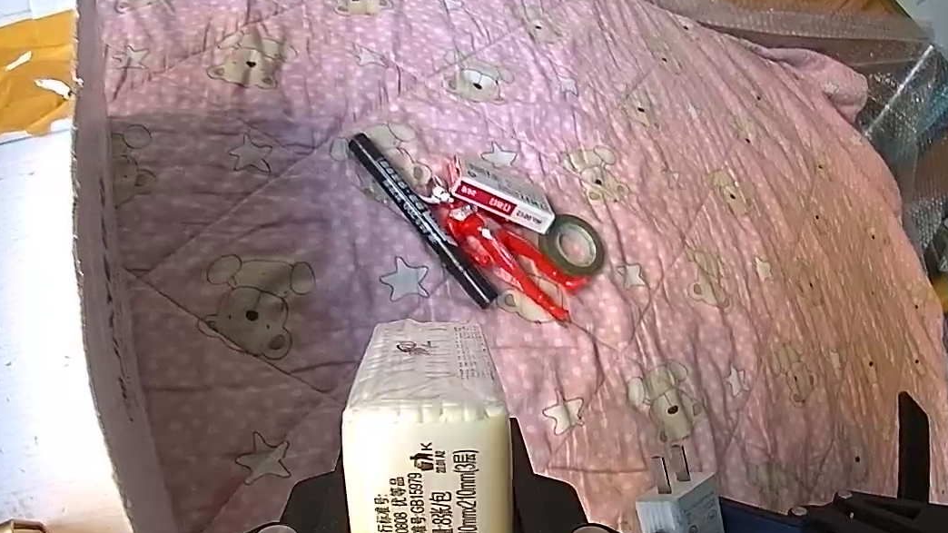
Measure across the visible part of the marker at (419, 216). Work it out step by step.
True size ≈ 14.0 cm
Opposite edges: (352, 136), (491, 303)
Apparent size = √((491 − 352)² + (303 − 136)²) = 217 px
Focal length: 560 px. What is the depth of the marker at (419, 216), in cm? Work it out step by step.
Distance = focal length × true size ÷ apparent size = 560 × 14.0 ÷ 217 = 36.1 cm
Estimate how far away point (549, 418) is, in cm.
32.4
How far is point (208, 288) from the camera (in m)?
0.29
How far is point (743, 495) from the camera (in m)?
0.35
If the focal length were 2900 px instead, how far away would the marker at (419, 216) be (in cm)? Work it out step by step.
Distance = focal length × true size ÷ apparent size = 2900 × 14.0 ÷ 217 = 187.1 cm
